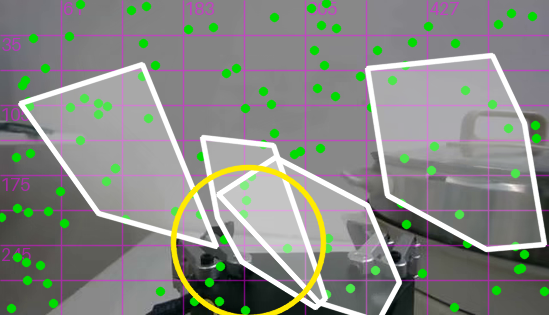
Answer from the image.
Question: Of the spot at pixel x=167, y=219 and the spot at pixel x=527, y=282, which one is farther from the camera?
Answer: spot at pixel x=167, y=219

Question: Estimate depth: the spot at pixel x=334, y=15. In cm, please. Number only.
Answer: 61.0

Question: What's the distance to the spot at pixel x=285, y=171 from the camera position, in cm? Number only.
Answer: 64.8

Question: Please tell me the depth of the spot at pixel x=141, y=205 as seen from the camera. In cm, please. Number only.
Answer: 65.0

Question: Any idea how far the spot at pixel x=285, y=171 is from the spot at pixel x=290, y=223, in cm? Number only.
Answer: 12.4

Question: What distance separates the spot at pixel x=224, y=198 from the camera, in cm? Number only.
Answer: 65.3

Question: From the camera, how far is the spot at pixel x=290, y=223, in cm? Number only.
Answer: 66.2

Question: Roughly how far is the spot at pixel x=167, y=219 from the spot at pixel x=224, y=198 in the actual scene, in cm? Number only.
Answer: 14.2

